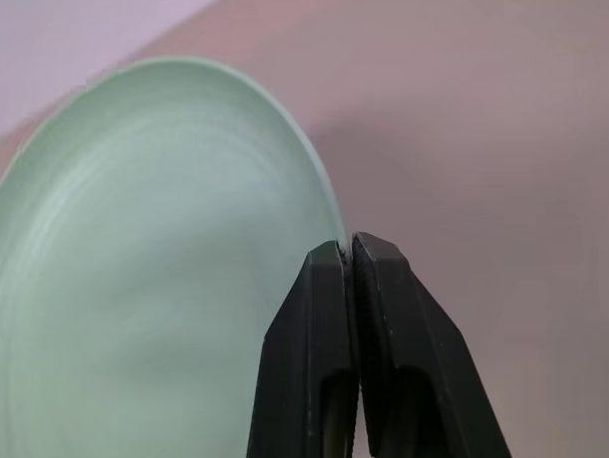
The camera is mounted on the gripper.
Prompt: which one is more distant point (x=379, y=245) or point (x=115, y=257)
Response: Point (x=115, y=257)

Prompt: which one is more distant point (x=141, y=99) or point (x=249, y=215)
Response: Point (x=141, y=99)

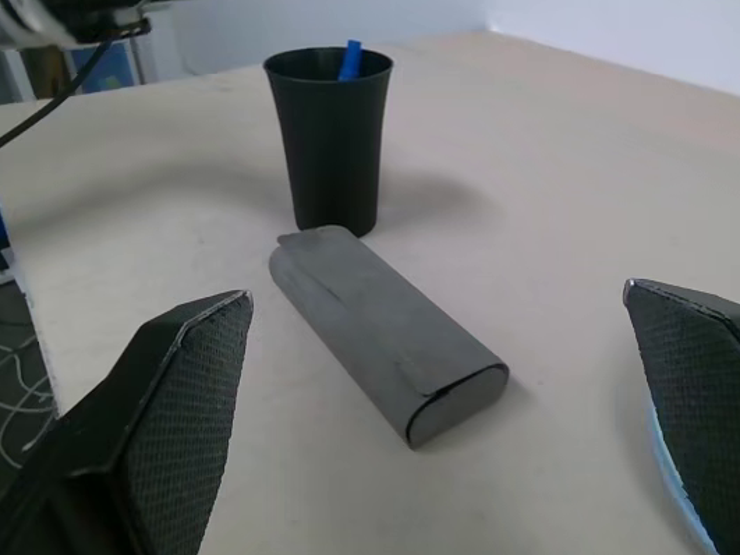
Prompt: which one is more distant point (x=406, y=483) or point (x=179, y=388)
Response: Point (x=406, y=483)

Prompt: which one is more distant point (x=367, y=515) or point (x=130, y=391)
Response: Point (x=367, y=515)

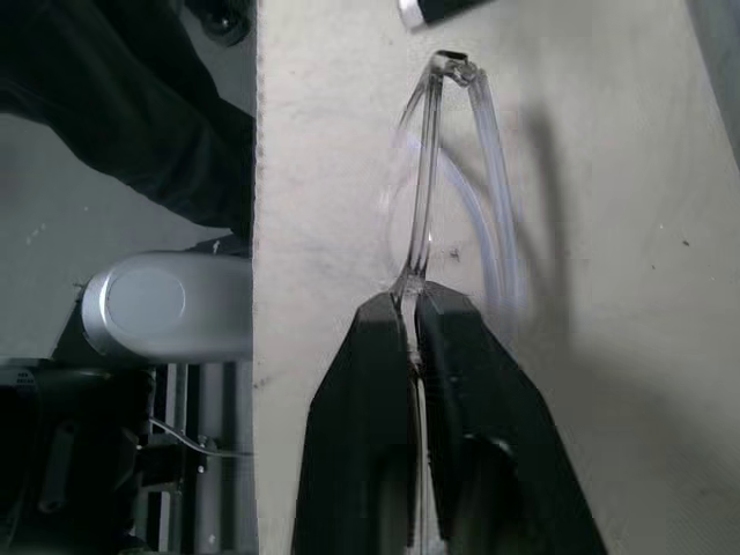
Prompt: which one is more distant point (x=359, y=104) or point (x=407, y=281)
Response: Point (x=359, y=104)

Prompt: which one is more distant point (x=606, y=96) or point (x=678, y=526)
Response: Point (x=606, y=96)

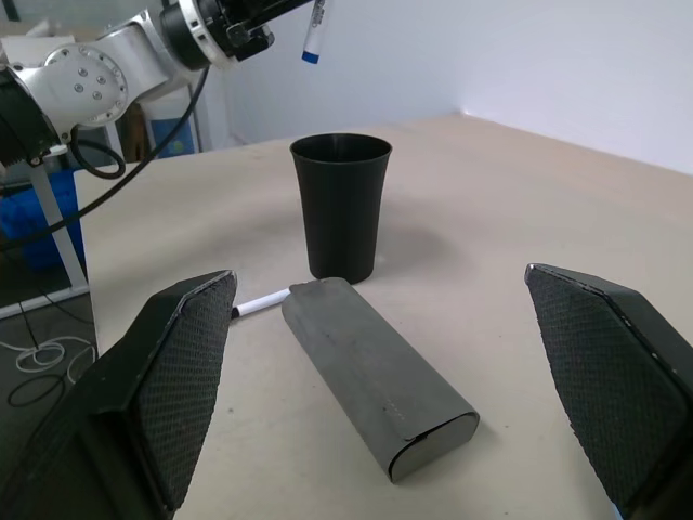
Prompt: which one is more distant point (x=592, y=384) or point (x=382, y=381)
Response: Point (x=382, y=381)

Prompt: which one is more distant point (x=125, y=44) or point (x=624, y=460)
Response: Point (x=125, y=44)

